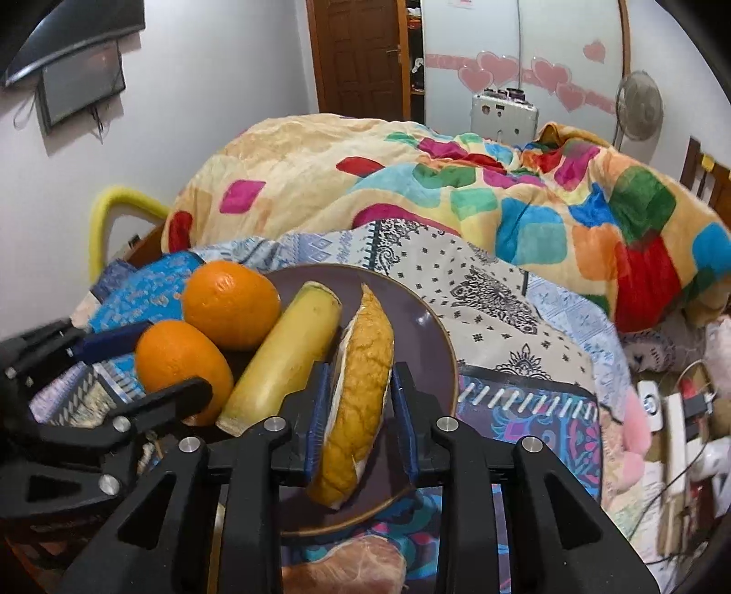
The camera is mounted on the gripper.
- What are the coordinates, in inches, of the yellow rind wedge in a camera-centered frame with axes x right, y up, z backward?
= (0.1, -1.3, -4.1)
